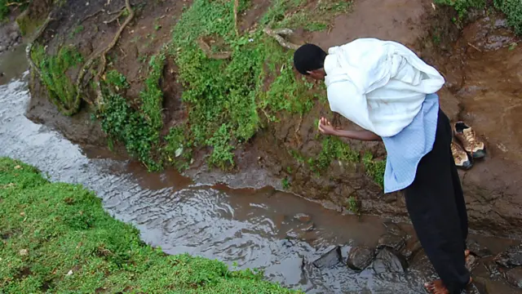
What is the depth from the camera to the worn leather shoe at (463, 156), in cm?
449.2
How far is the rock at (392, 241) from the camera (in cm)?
468.4
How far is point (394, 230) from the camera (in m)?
4.898
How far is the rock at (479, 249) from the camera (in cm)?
435.2
